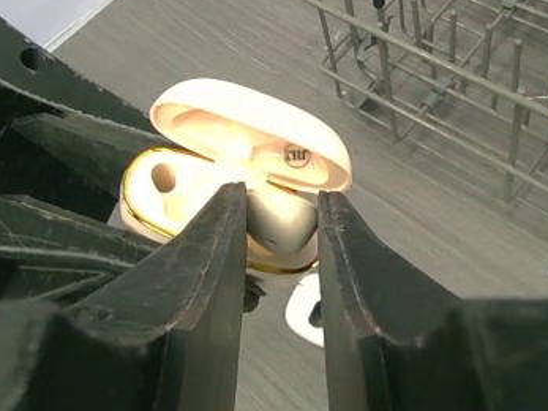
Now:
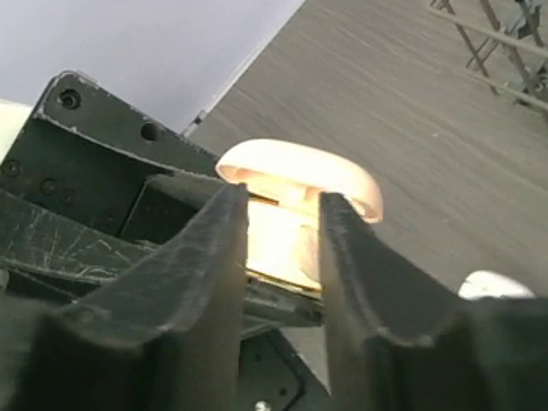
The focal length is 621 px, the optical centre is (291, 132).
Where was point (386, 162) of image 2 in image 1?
hidden
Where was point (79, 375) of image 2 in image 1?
on the gripper
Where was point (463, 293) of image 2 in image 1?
[296, 296]
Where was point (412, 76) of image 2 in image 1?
[250, 74]
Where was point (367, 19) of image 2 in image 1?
[204, 11]
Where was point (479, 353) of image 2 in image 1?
on the gripper
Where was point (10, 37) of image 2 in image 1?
out of view
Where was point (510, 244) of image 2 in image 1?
hidden
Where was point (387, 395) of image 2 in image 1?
on the gripper
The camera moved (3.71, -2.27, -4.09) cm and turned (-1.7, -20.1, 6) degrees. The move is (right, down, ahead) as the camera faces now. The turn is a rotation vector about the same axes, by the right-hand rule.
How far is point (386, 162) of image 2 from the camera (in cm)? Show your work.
Match in image 1: hidden, so can't triangulate
Depth: about 55.1 cm
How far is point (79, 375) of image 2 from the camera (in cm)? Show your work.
Match in image 1: it moves with the camera, so can't triangulate
Depth: about 4.1 cm
